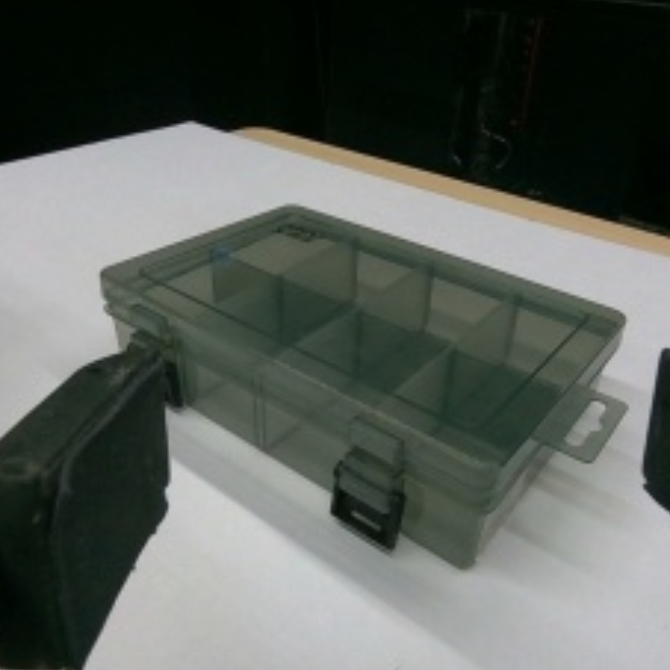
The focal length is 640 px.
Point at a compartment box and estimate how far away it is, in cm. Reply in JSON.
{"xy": [388, 361], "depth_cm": 28.5}
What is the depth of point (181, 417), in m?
0.282
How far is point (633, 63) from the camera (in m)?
1.648
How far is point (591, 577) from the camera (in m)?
0.220
